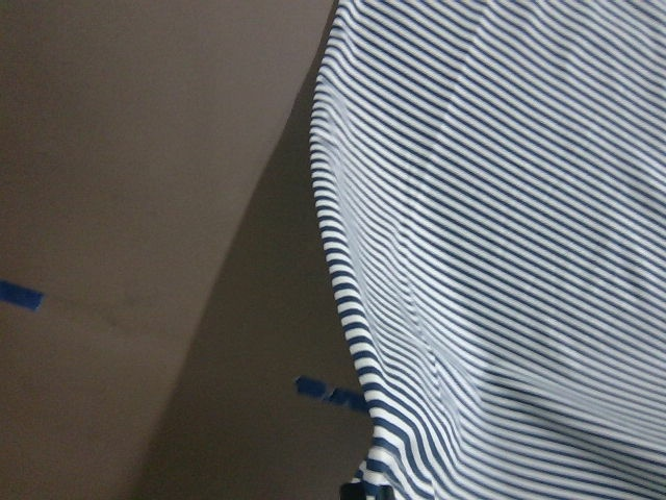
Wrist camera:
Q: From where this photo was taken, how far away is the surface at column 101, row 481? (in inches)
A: 10.5 in
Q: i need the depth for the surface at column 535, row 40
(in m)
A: 0.323 m
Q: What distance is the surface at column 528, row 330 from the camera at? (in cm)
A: 31.1 cm
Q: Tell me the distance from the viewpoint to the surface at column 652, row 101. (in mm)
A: 348 mm
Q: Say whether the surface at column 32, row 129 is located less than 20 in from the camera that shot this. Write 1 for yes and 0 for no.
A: 1
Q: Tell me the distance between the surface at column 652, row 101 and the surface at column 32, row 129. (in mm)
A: 403 mm
